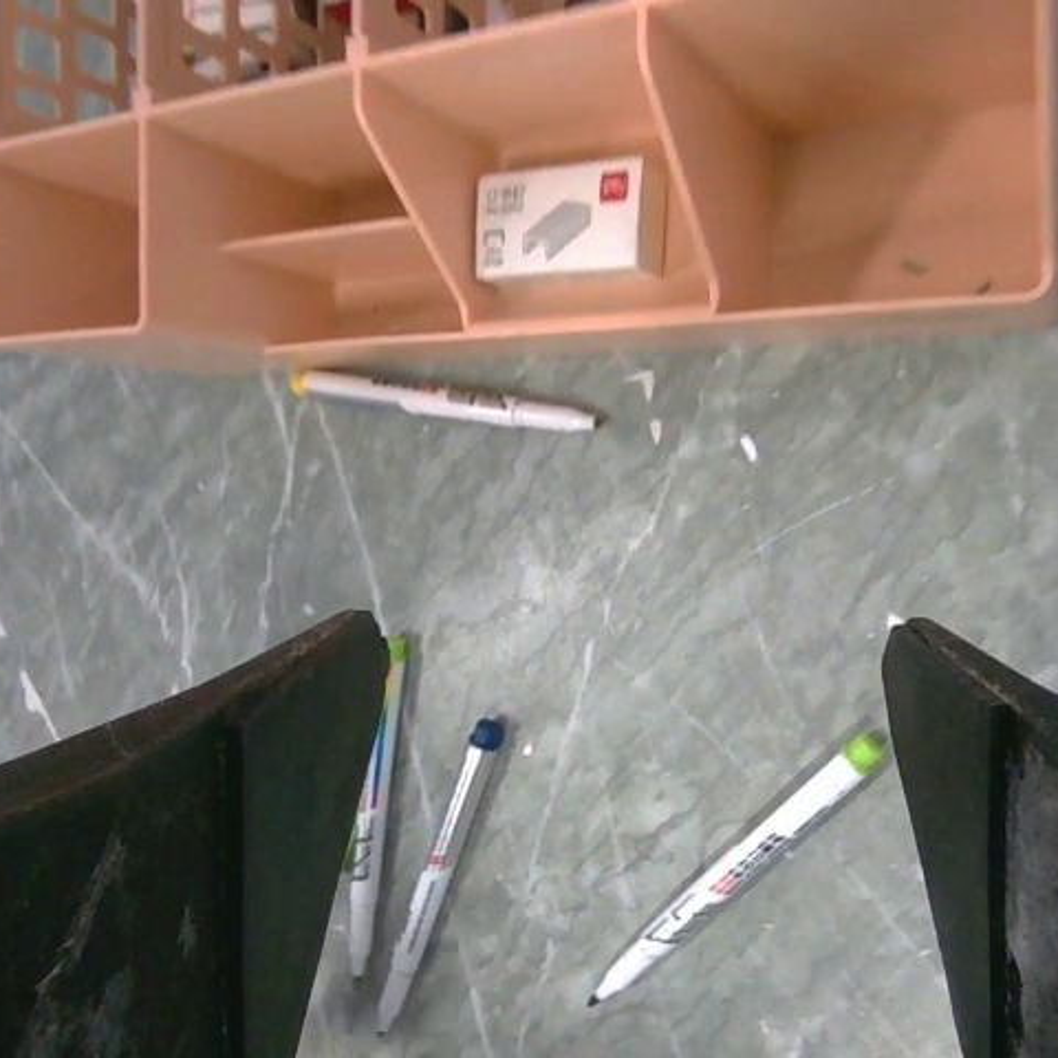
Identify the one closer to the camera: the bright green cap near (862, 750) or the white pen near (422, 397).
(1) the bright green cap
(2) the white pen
1
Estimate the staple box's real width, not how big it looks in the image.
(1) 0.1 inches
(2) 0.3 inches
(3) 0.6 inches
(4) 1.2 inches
4
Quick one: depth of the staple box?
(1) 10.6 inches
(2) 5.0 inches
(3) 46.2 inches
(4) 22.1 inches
1
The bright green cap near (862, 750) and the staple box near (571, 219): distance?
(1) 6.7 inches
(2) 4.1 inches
1
